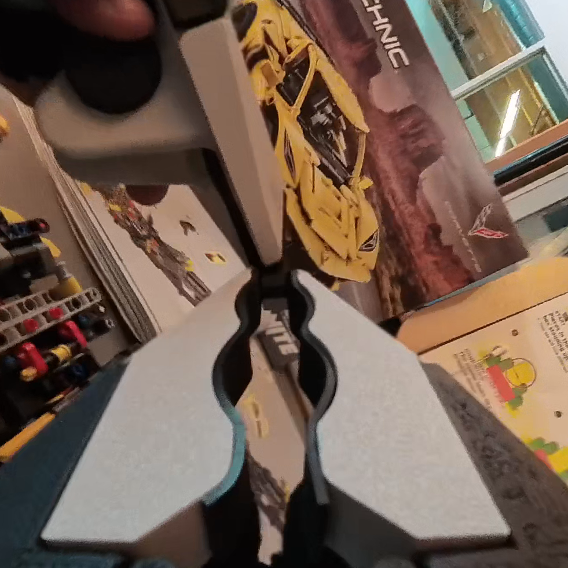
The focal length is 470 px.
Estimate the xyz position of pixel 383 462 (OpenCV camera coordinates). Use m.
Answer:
(0.016, 0.029, 0.072)

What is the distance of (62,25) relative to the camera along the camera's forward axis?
0.129 m

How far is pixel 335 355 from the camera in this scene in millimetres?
97

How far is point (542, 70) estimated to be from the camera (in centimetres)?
381.5

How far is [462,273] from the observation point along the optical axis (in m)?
0.431

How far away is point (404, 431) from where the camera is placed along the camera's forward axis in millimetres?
78

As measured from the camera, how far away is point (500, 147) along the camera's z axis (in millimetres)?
4312

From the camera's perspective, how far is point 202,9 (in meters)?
0.125

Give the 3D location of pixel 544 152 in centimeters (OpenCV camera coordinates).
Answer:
(80.4, -39.1, 148.0)

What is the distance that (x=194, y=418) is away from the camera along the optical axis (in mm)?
81

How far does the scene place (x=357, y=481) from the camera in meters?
0.069

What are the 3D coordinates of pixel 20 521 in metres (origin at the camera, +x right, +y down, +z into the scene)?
(-0.037, 0.034, 0.063)

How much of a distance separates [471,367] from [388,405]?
408 millimetres
